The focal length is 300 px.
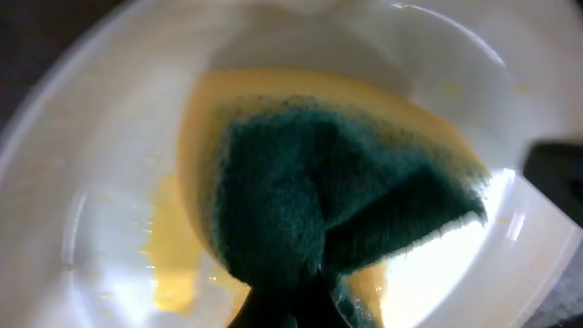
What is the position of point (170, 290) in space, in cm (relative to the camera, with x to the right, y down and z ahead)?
(-4.0, 4.1, 9.7)

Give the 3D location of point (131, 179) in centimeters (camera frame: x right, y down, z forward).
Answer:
(-4.4, 0.4, 8.0)

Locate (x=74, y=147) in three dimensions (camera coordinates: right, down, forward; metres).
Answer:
(-0.053, -0.004, 0.072)

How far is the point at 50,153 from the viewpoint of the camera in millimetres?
70

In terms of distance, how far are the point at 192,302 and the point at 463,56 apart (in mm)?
120

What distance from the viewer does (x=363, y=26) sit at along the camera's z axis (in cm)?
7.9

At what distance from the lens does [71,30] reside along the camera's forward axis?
64mm

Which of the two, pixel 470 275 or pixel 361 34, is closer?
pixel 361 34

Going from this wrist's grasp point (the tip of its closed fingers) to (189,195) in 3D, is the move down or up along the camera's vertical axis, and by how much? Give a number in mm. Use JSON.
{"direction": "up", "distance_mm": 25}

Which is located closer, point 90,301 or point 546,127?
point 90,301

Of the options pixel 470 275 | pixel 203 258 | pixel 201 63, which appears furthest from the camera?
pixel 470 275

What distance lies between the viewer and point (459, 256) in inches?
5.19

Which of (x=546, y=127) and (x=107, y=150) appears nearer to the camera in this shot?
(x=107, y=150)

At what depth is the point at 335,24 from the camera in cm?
7.7

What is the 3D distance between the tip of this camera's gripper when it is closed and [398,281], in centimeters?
5.8

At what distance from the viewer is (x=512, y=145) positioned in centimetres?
11.6

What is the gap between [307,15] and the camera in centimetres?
7.7

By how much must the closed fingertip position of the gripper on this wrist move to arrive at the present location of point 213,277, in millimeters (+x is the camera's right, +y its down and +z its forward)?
(-25, 3, 1)

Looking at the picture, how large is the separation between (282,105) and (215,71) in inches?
0.74

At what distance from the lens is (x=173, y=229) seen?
8.9cm

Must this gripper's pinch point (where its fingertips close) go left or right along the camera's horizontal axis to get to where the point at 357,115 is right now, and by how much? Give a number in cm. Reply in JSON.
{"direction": "right", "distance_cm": 2.0}

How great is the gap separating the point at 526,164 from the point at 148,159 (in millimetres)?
136

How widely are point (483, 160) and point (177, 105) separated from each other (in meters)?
0.113

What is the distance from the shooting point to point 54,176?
0.238ft

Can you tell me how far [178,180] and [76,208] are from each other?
0.027 metres

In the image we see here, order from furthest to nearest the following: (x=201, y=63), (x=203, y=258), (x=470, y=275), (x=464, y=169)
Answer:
1. (x=470, y=275)
2. (x=464, y=169)
3. (x=203, y=258)
4. (x=201, y=63)

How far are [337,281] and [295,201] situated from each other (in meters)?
0.031
